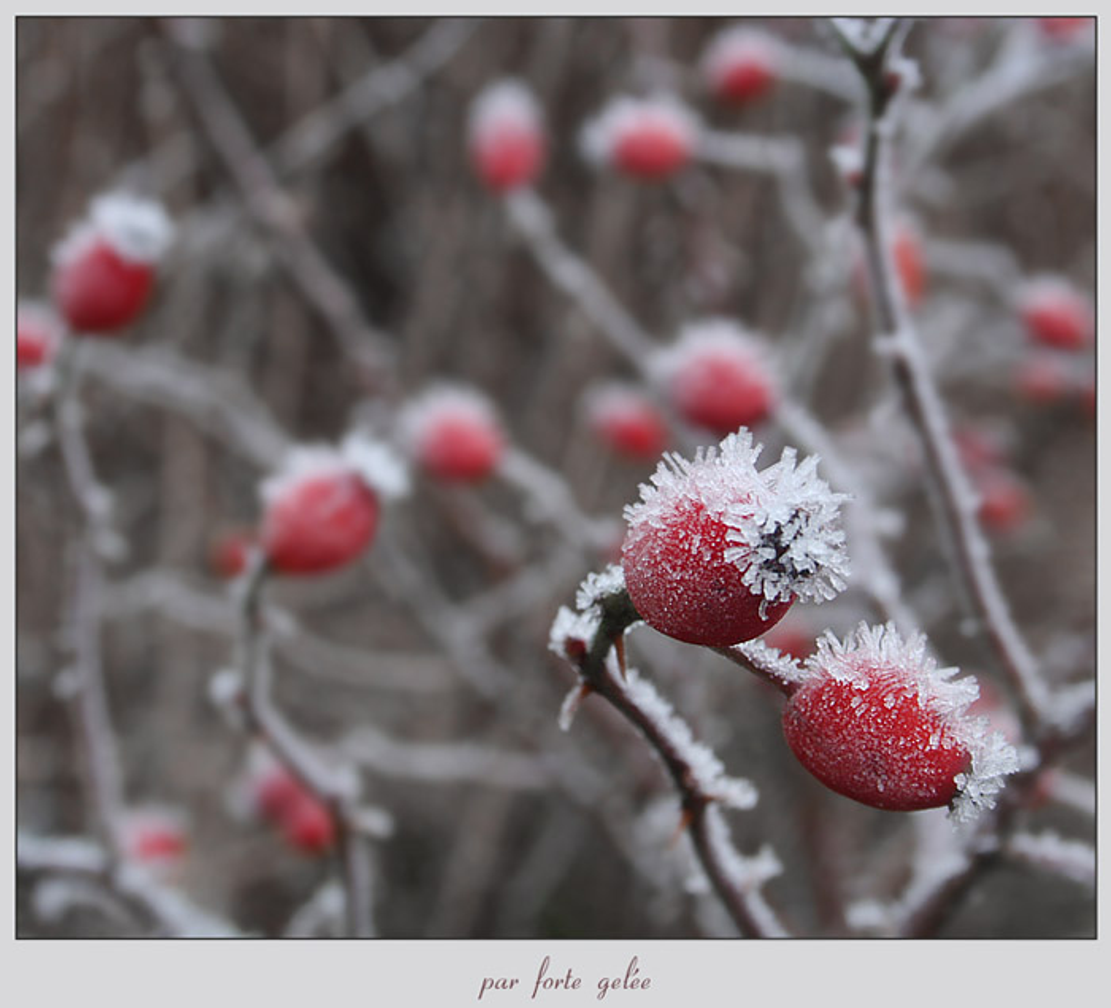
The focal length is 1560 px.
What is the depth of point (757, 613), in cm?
8.6
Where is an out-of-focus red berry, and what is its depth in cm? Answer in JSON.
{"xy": [110, 264], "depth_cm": 16.7}
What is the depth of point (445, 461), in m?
0.21
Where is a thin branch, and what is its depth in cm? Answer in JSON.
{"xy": [924, 389], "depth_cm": 14.1}
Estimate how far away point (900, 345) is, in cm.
13.9
